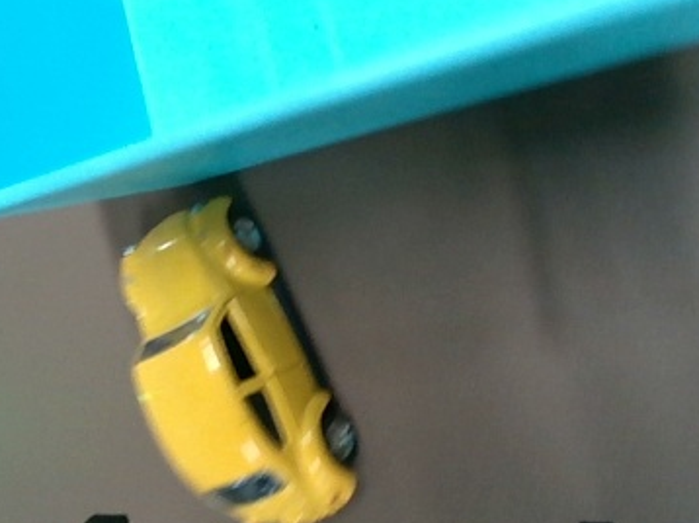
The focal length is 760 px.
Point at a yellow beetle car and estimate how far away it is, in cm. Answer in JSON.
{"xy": [243, 416], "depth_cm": 21.7}
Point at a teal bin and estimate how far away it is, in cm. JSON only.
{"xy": [41, 4], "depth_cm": 22.5}
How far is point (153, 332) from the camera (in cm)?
23.4
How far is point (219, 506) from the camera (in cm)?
27.1
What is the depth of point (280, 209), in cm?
24.3
